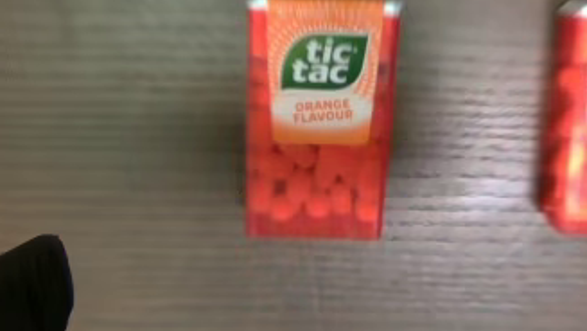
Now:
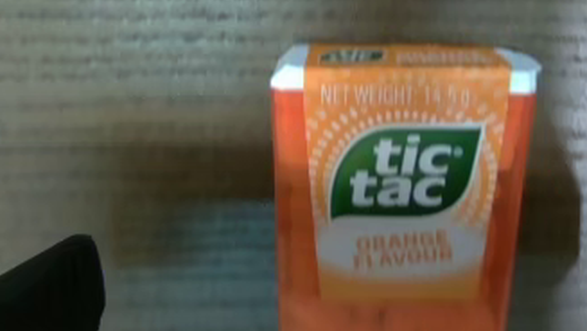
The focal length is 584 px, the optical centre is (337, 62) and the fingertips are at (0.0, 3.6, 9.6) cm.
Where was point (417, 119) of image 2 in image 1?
[331, 29]
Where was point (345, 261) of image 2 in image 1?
[288, 117]
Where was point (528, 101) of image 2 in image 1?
[395, 21]
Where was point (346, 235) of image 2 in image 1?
[289, 100]
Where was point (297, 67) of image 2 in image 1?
out of view
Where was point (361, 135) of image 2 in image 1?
[299, 37]
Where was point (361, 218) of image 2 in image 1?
[299, 90]
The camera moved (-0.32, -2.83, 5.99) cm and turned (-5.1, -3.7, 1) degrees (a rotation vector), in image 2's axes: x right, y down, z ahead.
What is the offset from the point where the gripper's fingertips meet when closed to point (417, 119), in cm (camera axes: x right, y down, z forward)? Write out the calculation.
In image 1: (331, 29)
Lens distortion: small
Corrected for the turn = (331, 29) rotated by (5.1, 3.7, -1) degrees = (368, -24)
Disparity in y = -24 - 119 = -143 px
Pixels from centre = -24 - 62 = -86 px
Depth = (focal length * move down - pixels from centre * move ahead) / disparity = (584 * (-2.83) - (-86) * 5.99) / (-143) = (-1652.72 - (-515.14)) / (-143) = -1137.58 / (-143) = 8.0 cm
Right of the camera = (x - centre x) * depth / focal length = (417 - 337) * 8.0 / 584 = 1.1 cm
Down from the camera = (y - centre y) * depth / focal length = (119 - 62) * 8.0 / 584 = 0.8 cm
From the fingertips = (right, down, depth) - fingertips = (1.1, 0.8, 8.0) - (0.0, 3.6, 9.6) = (1.1, -2.8, -1.6) cm
Would closing now pinch that exact spot? no
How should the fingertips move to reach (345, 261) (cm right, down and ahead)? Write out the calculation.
In image 1: (288, 117)
Lens distortion: small
Corrected for the turn = (288, 117) rotated by (5.1, 3.7, -1) degrees = (326, 65)
Disparity in y = 65 - 261 = -196 px
Pixels from centre = 65 - 62 = 3 px
Depth = (focal length * move down - pixels from centre * move ahead) / disparity = (584 * (-2.83) - 3 * 5.99) / (-196) = (-1652.72 - 17.97) / (-196) = -1670.69 / (-196) = 8.5 cm
Right of the camera = (x - centre x) * depth / focal length = (345 - 337) * 8.5 / 584 = 0.1 cm
Down from the camera = (y - centre y) * depth / focal length = (261 - 62) * 8.5 / 584 = 2.9 cm
From the fingertips = (right, down, depth) - fingertips = (0.1, 2.9, 8.5) - (0.0, 3.6, 9.6) = (0.1, -0.7, -1.1) cm
Would closing now pinch that exact spot? maybe
